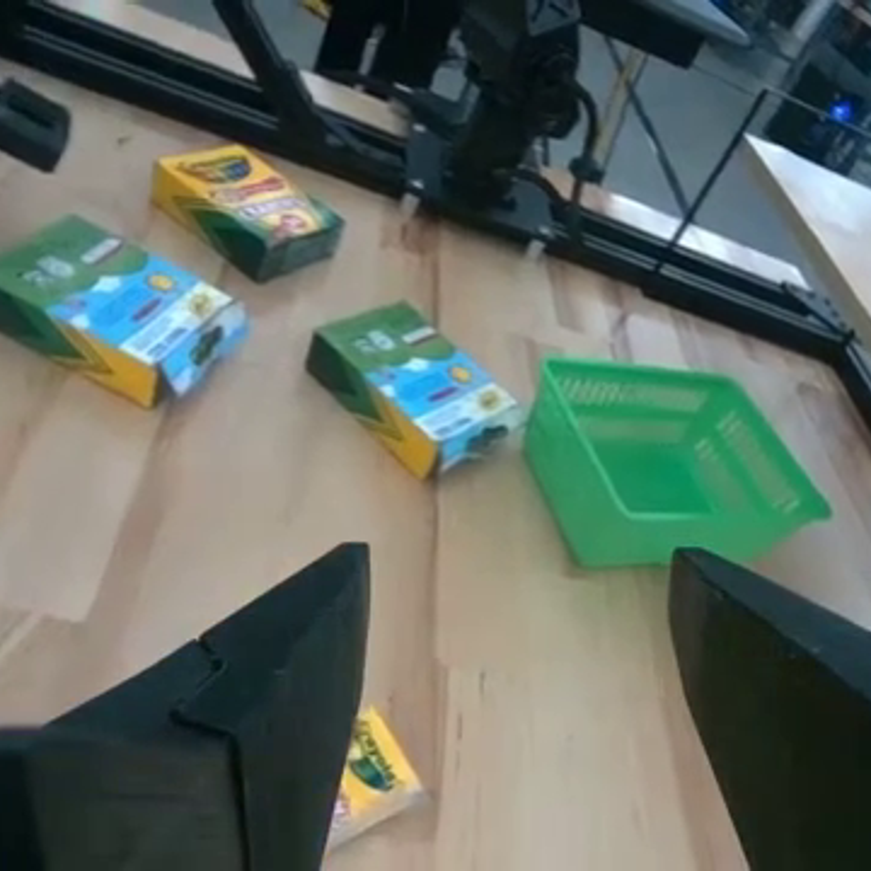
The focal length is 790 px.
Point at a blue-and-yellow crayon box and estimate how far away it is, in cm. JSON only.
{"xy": [410, 385], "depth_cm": 41.6}
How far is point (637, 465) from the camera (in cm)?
48.8
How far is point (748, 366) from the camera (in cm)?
65.4
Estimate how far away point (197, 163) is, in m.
0.490
